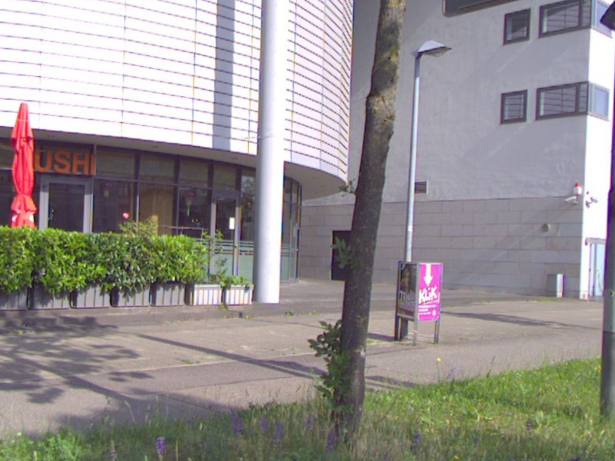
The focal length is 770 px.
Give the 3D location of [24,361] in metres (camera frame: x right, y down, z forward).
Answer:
(-3.16, 1.41, 8.21)

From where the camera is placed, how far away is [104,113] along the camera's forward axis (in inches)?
648

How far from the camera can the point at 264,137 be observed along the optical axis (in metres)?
17.3

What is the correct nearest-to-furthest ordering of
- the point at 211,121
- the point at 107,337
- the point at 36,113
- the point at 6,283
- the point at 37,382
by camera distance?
the point at 37,382 → the point at 107,337 → the point at 6,283 → the point at 36,113 → the point at 211,121

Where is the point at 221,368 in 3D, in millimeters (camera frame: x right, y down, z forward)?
(-981, 1513, 8737)

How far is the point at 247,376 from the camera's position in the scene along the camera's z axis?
8346 millimetres

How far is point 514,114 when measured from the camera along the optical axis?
37.4 m

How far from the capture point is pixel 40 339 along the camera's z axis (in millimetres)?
10006

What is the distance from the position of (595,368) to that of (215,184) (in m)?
12.8

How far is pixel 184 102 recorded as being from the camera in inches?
702

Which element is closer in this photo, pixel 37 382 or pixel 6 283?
pixel 37 382

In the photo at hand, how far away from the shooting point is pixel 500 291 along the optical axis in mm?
27227

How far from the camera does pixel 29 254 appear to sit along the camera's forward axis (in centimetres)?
1200

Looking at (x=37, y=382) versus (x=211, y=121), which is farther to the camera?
(x=211, y=121)

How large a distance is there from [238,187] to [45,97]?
701cm

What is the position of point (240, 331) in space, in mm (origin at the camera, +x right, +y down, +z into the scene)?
(-1061, 1537, 12207)

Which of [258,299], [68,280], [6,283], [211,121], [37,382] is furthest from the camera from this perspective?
[211,121]

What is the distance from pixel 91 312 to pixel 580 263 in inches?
827

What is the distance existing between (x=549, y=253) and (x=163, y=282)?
19177mm

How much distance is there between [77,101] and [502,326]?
9675 mm

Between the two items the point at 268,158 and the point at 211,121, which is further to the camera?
the point at 211,121

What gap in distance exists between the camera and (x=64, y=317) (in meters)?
12.3

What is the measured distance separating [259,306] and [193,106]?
16.0 ft
